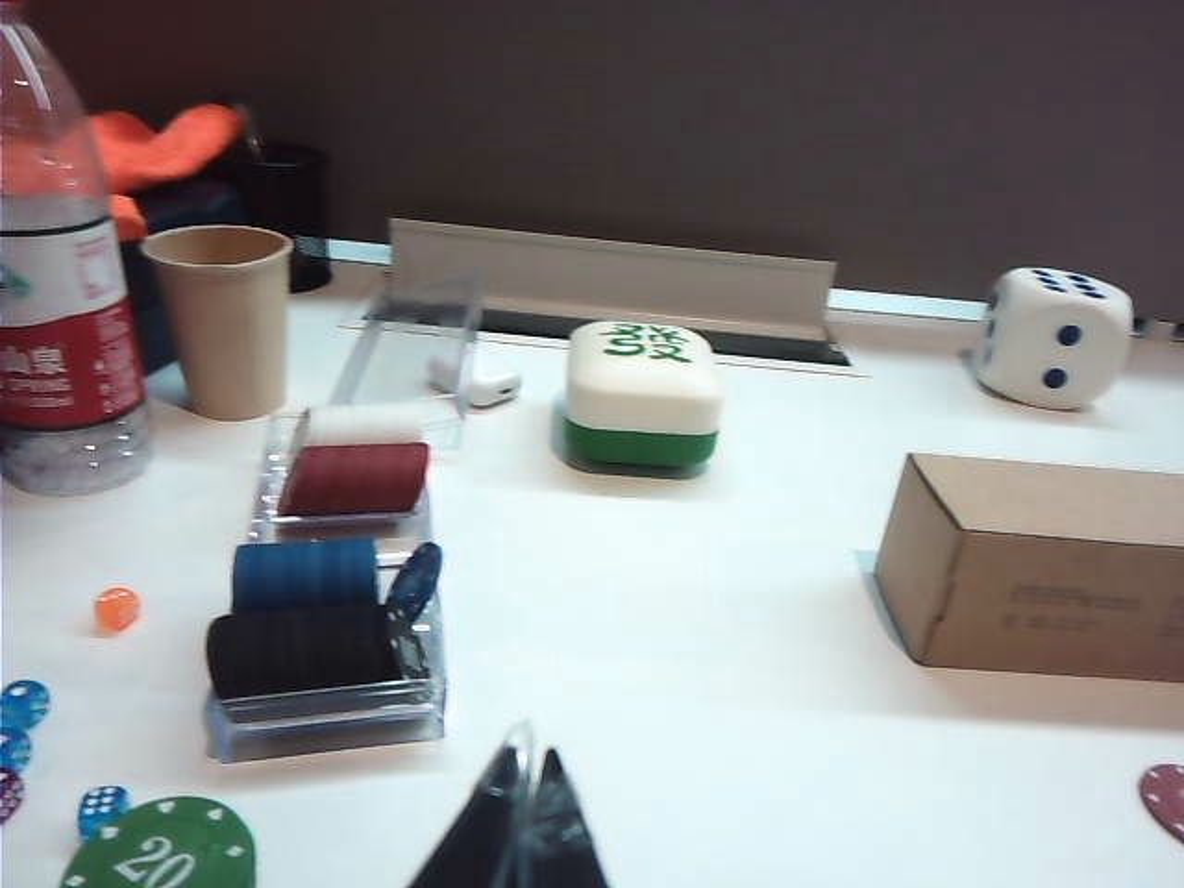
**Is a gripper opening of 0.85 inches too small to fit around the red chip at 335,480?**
yes

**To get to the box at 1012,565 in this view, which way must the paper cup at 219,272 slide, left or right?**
right

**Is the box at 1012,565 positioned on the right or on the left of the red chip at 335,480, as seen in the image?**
right

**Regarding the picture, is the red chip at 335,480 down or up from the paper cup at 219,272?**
down

